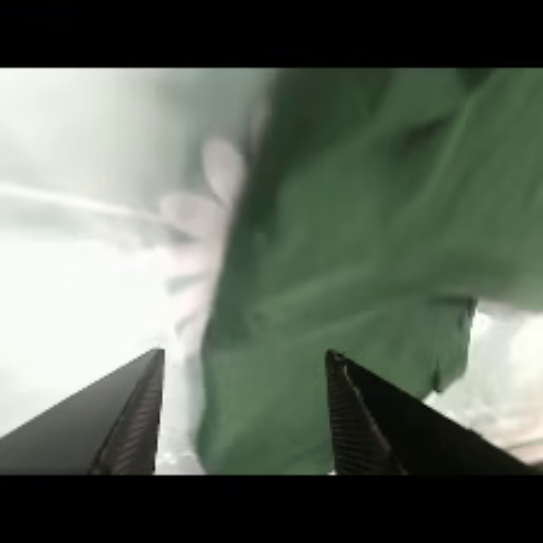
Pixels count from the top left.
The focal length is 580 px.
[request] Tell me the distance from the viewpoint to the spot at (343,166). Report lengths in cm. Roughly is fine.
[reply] Close to 22 cm.
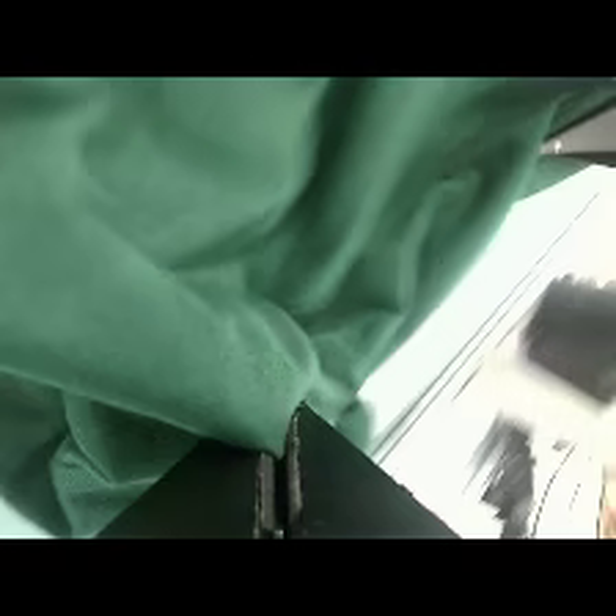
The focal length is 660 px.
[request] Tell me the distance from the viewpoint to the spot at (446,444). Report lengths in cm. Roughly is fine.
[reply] Close to 51 cm.
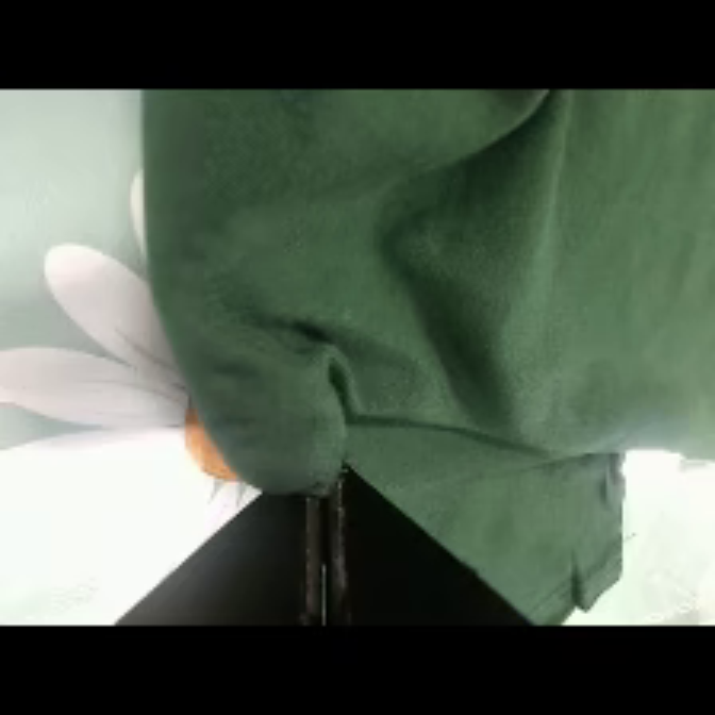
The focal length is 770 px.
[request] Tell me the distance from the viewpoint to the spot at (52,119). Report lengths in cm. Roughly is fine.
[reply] Close to 12 cm.
